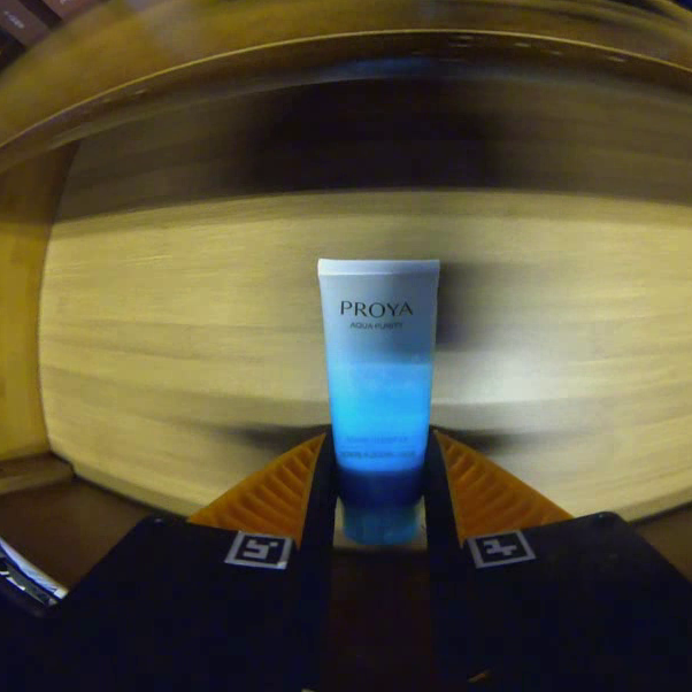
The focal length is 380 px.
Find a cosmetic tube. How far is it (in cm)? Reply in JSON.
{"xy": [378, 370], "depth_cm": 10.5}
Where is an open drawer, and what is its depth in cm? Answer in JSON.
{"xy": [616, 348], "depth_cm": 12.6}
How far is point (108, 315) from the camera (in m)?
0.147
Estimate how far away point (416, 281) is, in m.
0.099
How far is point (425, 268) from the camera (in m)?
0.099
